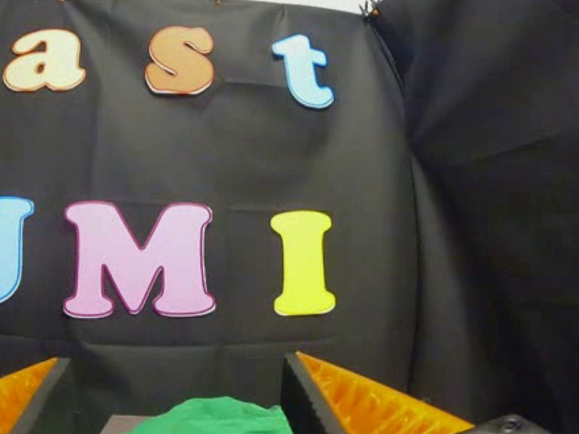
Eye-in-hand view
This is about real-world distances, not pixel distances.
The vector from point (162, 13) to point (92, 334) has a length of 105.6 cm.
Point (445, 104) lies at roughly 105.4 cm from the camera.
The distance between the lens and point (355, 228) is 113.8 cm.
The depth at point (326, 145) is 118.8 cm.
In this image, the depth of point (372, 77) is roughly 127.5 cm.
